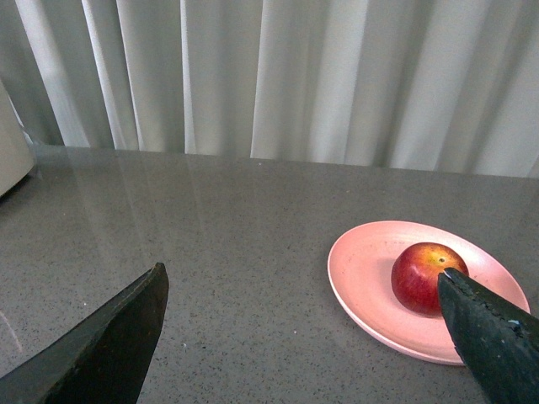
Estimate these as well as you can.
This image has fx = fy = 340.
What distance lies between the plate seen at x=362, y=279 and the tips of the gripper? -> 13.8 inches
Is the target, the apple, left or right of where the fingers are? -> Right
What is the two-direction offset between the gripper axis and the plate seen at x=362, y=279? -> 4.4 inches to the right, 8.8 inches down
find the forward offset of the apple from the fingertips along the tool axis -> 7.7 inches
